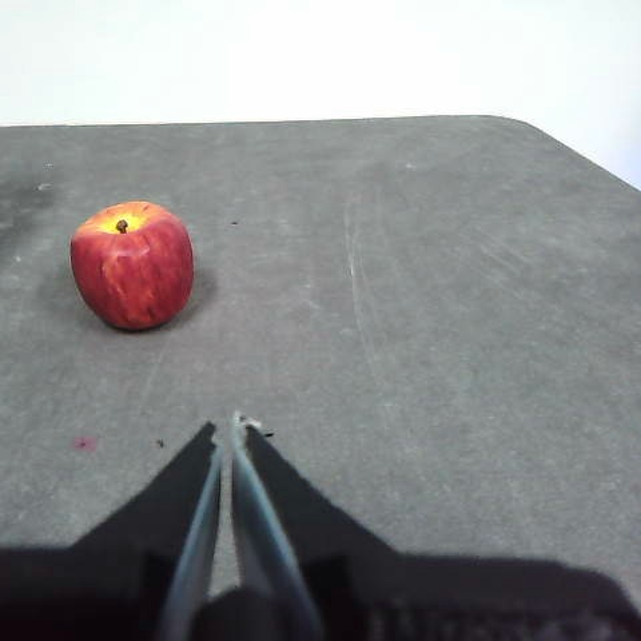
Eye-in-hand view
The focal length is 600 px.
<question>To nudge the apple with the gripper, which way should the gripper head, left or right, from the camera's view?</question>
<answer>left</answer>
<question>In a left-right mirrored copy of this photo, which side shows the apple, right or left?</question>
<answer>right</answer>
